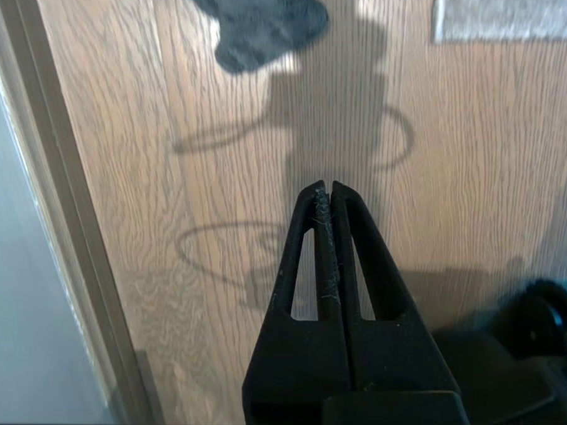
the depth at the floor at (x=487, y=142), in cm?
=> 46.5cm
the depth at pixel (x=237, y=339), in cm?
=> 60.4cm
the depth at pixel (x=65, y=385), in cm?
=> 48.3cm
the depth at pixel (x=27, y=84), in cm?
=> 40.0cm
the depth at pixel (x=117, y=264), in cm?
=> 55.2cm
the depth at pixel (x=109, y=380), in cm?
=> 55.3cm
